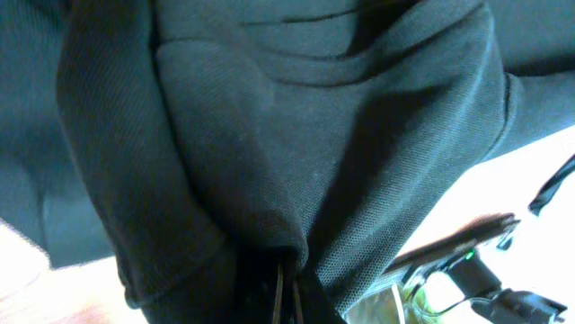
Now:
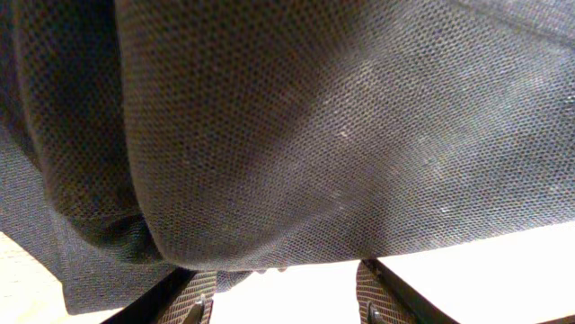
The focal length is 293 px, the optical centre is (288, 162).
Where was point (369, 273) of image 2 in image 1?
on the gripper
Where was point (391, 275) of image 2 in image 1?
on the gripper
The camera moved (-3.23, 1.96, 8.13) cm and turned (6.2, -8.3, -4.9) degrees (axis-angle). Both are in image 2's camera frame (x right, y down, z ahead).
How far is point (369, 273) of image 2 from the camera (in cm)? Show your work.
Match in image 1: it moves with the camera, so can't triangulate
Depth by eye ≈ 8.3 cm
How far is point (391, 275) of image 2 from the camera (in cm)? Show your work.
Match in image 1: it moves with the camera, so can't triangulate
Depth by eye ≈ 7.5 cm
